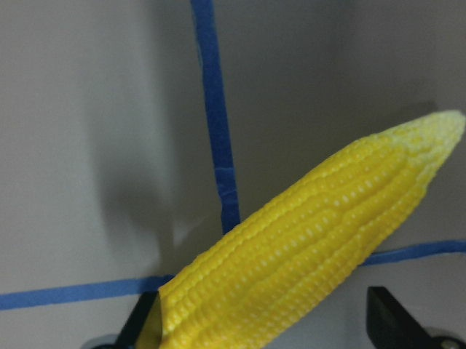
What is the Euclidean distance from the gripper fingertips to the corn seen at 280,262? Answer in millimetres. 31 millimeters
